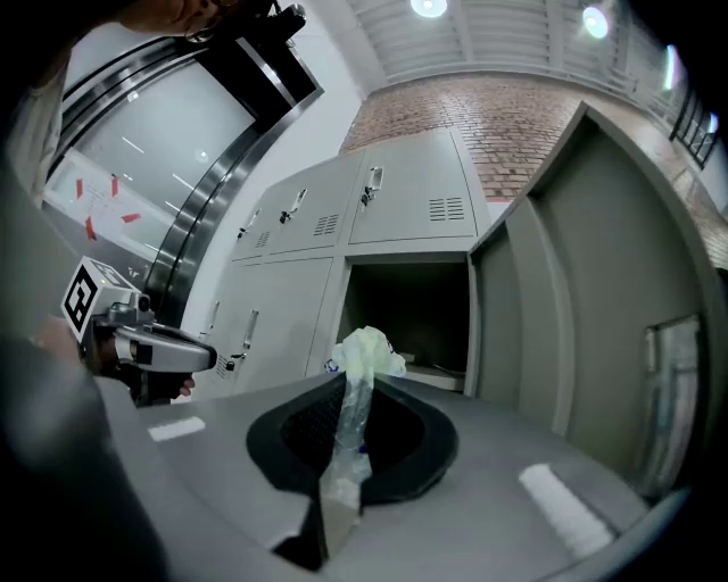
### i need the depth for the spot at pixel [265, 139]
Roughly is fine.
about 72 centimeters

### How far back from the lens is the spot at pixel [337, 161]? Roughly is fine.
about 55 centimeters

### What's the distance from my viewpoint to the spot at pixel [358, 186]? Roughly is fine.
about 44 centimeters

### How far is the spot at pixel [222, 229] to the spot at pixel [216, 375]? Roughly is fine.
about 60 centimeters

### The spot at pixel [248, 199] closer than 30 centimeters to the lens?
no

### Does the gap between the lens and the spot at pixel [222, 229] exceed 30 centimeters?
yes

